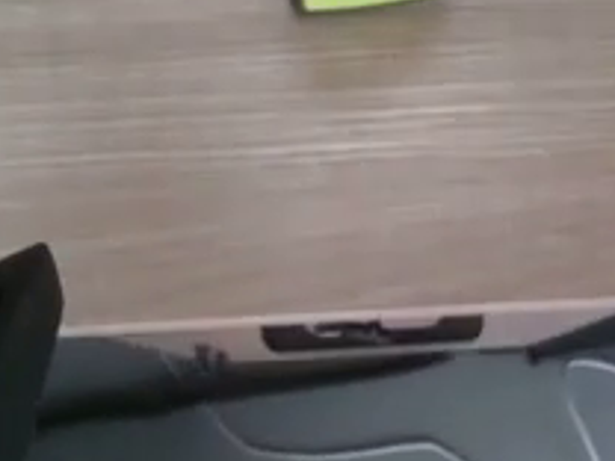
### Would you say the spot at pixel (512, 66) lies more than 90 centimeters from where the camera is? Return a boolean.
false

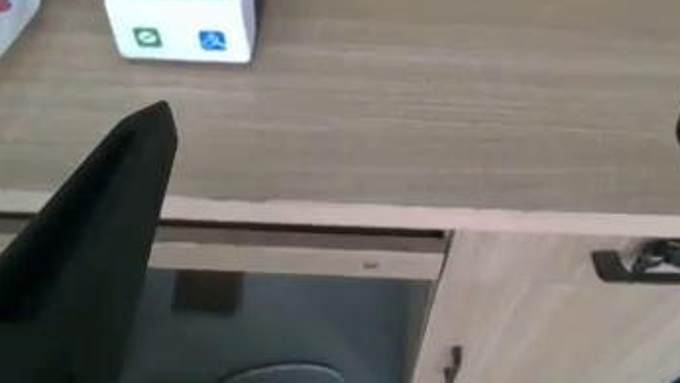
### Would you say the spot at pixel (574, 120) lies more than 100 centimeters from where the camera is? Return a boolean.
false

